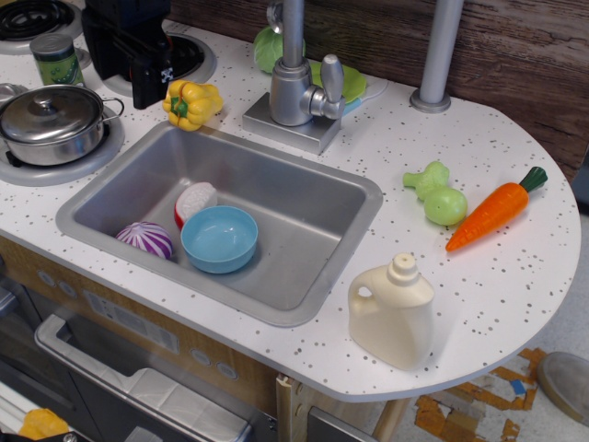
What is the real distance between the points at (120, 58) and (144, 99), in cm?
6.3
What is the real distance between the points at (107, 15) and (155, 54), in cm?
4.5
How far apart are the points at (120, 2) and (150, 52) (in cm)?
4.0
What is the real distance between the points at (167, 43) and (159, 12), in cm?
3.6
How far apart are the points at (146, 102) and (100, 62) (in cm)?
6.0
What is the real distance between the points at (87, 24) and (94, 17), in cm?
0.8
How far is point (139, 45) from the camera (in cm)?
43.2
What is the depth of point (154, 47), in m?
0.406
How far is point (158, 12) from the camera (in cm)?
42.7
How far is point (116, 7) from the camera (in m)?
0.401
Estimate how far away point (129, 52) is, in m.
0.435
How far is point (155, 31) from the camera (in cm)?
41.6
